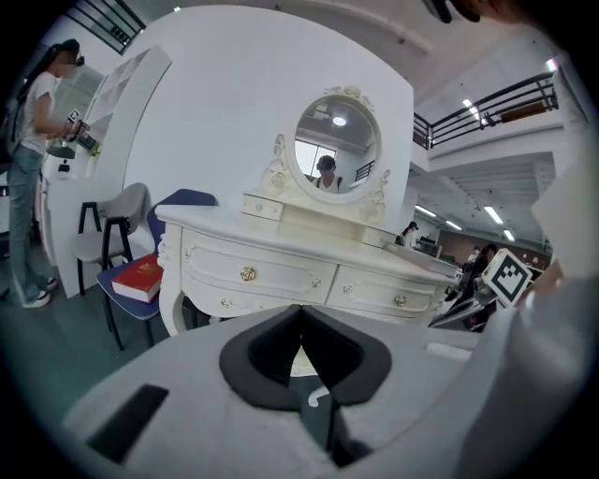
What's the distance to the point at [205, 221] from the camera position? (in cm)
32.2cm, roughly.
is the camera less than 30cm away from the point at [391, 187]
no
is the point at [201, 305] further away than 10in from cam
yes
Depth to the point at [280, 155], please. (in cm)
63.1cm from the camera.
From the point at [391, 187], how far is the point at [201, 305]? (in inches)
It comes to 38.6in.
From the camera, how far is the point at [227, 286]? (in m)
Close to 0.337m.
